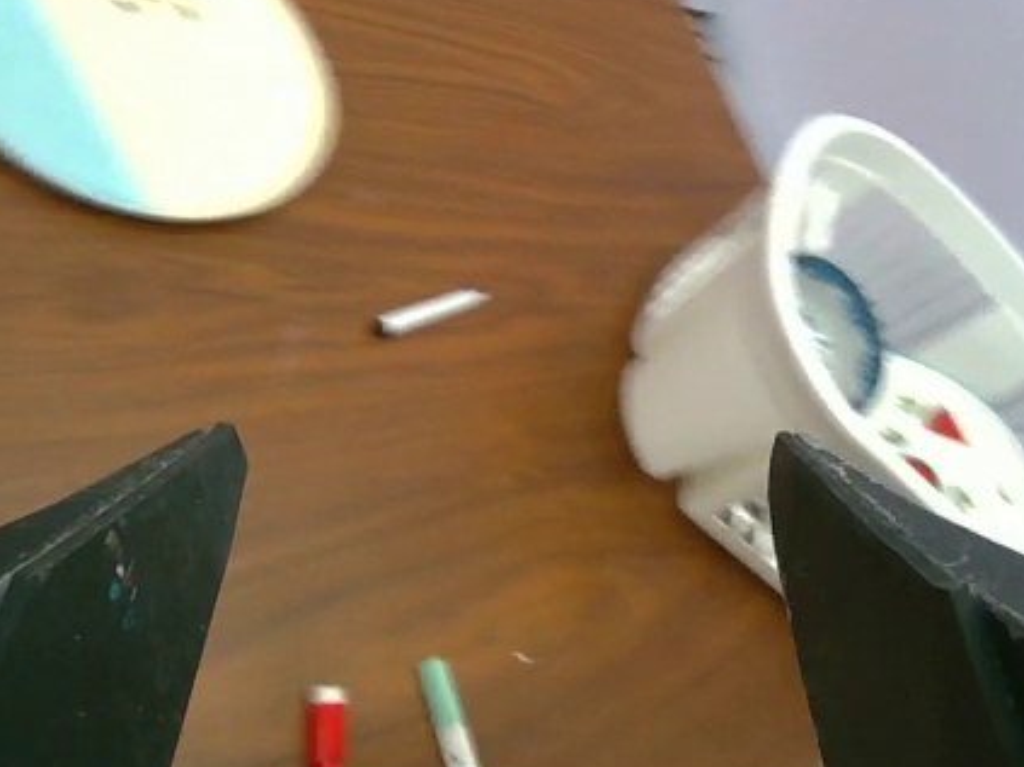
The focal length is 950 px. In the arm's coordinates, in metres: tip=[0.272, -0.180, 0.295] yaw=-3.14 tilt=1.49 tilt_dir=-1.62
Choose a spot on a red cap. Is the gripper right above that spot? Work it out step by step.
Red cap: pixel (330, 702)
Spot straight below the gripper: (51, 753)
Offset right in the image ~ 0.099 m
Offset up in the image ~ 0.030 m
Image right, in the arm's axes = (cos(yaw), sin(yaw)) = (cos(-3.14), sin(-3.14)) = (-1.000, -0.002)
Image up, in the arm's axes = (-sin(yaw), cos(yaw)) = (0.002, -1.000)
Move = offset right * image right + offset up * image up = 0.099 * (-1.000, -0.002) + 0.030 * (0.002, -1.000) = (-0.099, -0.030) m
Target = tip + move = (0.272, -0.180) + (-0.099, -0.030) = (0.173, -0.210) m
Length of the move = sqrt((-0.099)**2 + (-0.030)**2) = 0.103 m
Lined up (within 0.02 m)? 0.103 >= 0.02, so no
